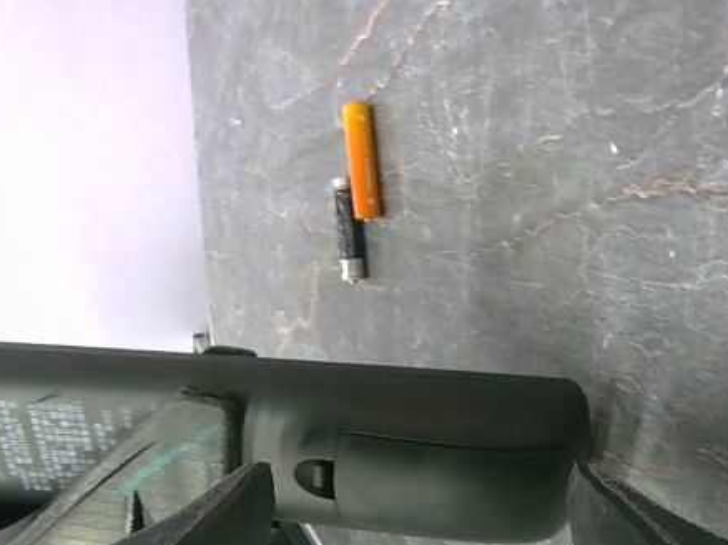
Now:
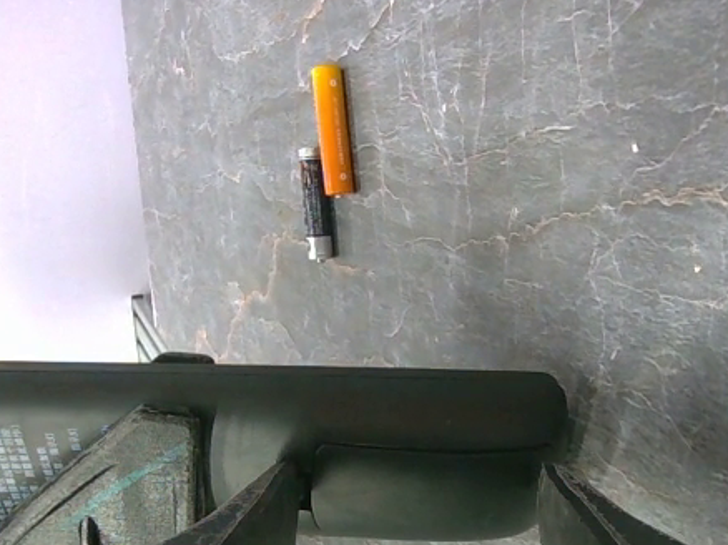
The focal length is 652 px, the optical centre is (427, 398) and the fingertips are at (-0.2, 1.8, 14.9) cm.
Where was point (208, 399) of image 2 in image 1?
[242, 386]
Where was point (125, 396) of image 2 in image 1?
[172, 380]
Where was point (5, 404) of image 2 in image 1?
[71, 382]
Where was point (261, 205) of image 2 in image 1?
[304, 237]
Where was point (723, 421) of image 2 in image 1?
[703, 396]
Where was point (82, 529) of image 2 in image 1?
[128, 501]
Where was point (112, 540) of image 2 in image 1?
[153, 514]
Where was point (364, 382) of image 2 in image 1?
[382, 376]
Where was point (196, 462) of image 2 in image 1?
[231, 443]
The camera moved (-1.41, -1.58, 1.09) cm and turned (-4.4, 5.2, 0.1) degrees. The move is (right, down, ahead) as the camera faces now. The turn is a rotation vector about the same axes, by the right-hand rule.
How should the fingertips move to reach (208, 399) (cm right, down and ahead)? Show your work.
In image 1: (242, 386)
Lens distortion: small
With the camera's turn undone = (242, 386) rotated by (4.4, -5.2, -0.1) degrees = (175, 335)
Parallax in y = 335 - 399 = -64 px
Pixels from centre = 335 - 398 = -63 px
Depth = (focal length · move down - pixels from centre · move ahead) / parallax = (652 · (-1.58) - (-63) · 1.09) / (-64) = (-1030.16 - (-68.67)) / (-64) = -961.49 / (-64) = 15.0 cm
Right of the camera = (x - centre x) · depth / focal length = (208 - 427) · 15.0 / 652 = -5.0 cm
Down from the camera = (y - centre y) · depth / focal length = (399 - 398) · 15.0 / 652 = 0.0 cm
Offset = (right, down, depth) - fingertips = (-5.0, 0.0, 15.0) - (-0.2, 1.8, 14.9) = (-4.8, -1.8, 0.1) cm
If I closed now, would that point be between the fingertips? maybe
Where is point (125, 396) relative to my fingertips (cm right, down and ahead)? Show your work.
In image 1: (172, 380)
Lens distortion: small
With the camera's turn undone = (172, 380) rotated by (4.4, -5.2, -0.1) degrees = (99, 328)
Parallax in y = 328 - 396 = -68 px
Pixels from centre = 328 - 398 = -70 px
Depth = (focal length · move down - pixels from centre · move ahead) / parallax = (652 · (-1.58) - (-70) · 1.09) / (-68) = (-1030.16 - (-76.3)) / (-68) = -953.86 / (-68) = 14.0 cm
Right of the camera = (x - centre x) · depth / focal length = (125 - 427) · 14.0 / 652 = -6.5 cm
Down from the camera = (y - centre y) · depth / focal length = (396 - 398) · 14.0 / 652 = 0.0 cm
Offset = (right, down, depth) - fingertips = (-6.5, 0.0, 14.0) - (-0.2, 1.8, 14.9) = (-6.3, -1.8, -0.9) cm
If I closed now, would that point be between the fingertips? no
